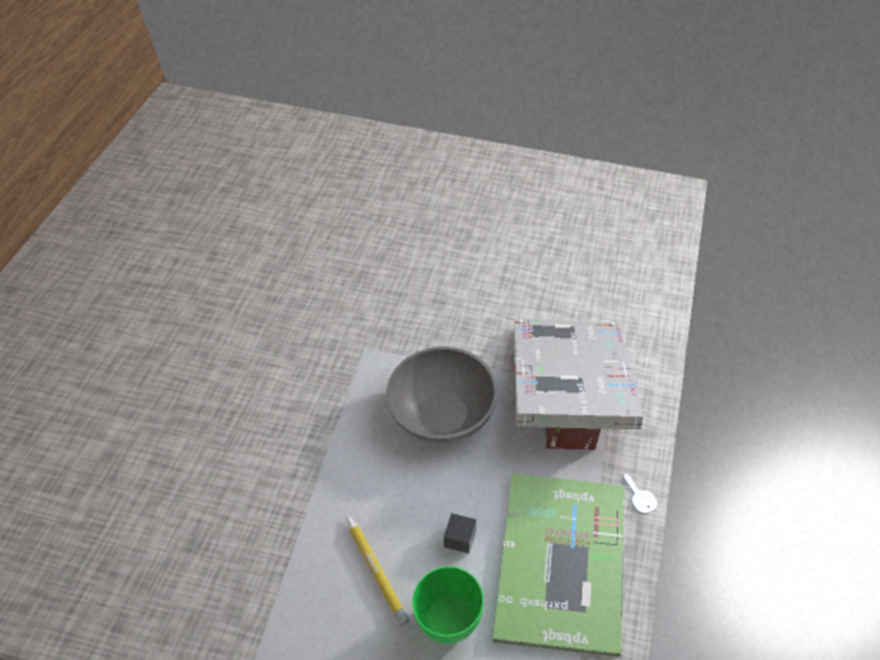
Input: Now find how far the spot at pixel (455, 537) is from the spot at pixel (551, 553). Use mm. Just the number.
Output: 101
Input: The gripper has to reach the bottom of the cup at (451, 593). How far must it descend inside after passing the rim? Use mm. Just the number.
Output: 54
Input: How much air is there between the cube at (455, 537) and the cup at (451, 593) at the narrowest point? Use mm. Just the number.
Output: 41
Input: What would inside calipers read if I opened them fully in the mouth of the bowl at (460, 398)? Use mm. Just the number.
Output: 118
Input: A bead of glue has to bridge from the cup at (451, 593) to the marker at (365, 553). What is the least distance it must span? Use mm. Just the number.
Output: 14
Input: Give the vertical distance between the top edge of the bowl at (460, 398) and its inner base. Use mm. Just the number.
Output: 45
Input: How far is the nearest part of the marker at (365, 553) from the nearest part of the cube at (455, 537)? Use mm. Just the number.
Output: 67
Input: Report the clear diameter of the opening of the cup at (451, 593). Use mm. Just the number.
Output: 64
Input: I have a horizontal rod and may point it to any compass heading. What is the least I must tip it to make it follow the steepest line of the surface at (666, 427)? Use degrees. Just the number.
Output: 0
